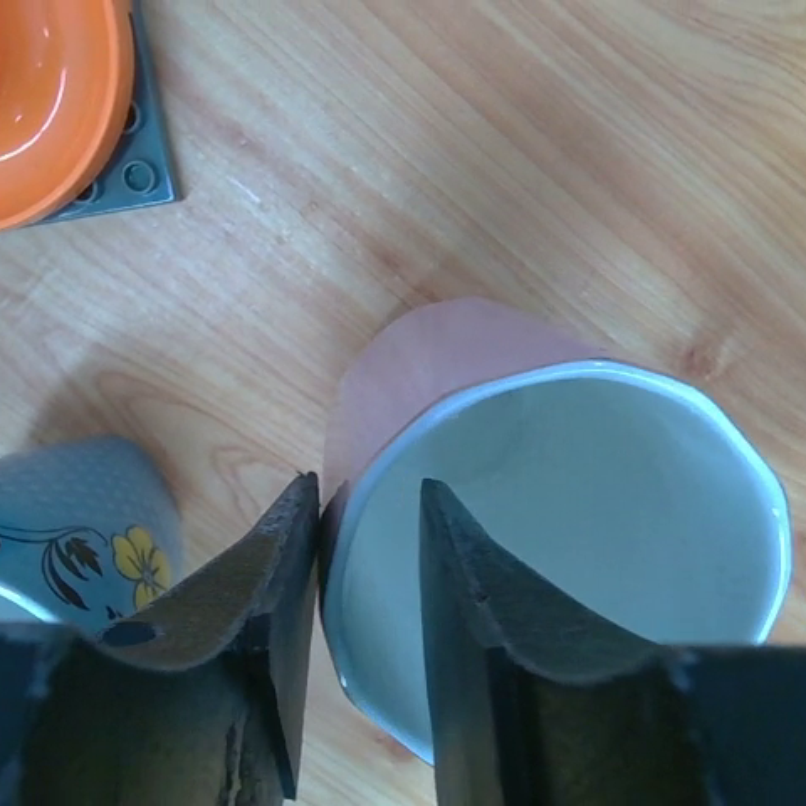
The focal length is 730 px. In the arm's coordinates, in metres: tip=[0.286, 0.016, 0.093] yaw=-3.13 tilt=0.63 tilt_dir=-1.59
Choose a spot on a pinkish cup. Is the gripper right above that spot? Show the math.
Pinkish cup: at (560, 504)
Where the gripper would land: (364, 395)
Gap right in the image ~ 0.050 m
Gap up in the image ~ -0.017 m
Image right, in the arm's axes = (cos(yaw), sin(yaw)) = (cos(-3.13), sin(-3.13)) = (-1.000, -0.012)
Image up, in the arm's axes = (-sin(yaw), cos(yaw)) = (0.012, -1.000)
Move = gap right * image right + gap up * image up = 0.050 * (-1.000, -0.012) + (-0.017) * (0.012, -1.000) = (-0.050, 0.016) m
Target = tip + move = (0.286, 0.016) + (-0.050, 0.016) = (0.236, 0.032) m
Distance to move = sqrt((-0.050)**2 + 0.016**2) = 0.052 m
Lined up (within 0.02 m)? 0.052 >= 0.02, so no
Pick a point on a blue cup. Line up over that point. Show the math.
Blue cup: at (22, 521)
Where the gripper would land: (364, 395)
Gap right in the image ~ -0.073 m
Gap up in the image ~ -0.008 m
Image right, in the arm's axes = (cos(yaw), sin(yaw)) = (cos(-3.13), sin(-3.13)) = (-1.000, -0.012)
Image up, in the arm's axes = (-sin(yaw), cos(yaw)) = (0.012, -1.000)
Move = gap right * image right + gap up * image up = -0.073 * (-1.000, -0.012) + (-0.008) * (0.012, -1.000) = (0.073, 0.009) m
Target = tip + move = (0.286, 0.016) + (0.073, 0.009) = (0.359, 0.025) m
Distance to move = sqrt(0.073**2 + 0.009**2) = 0.074 m
Lined up before moving (within 0.02 m)? 0.074 >= 0.02, so no
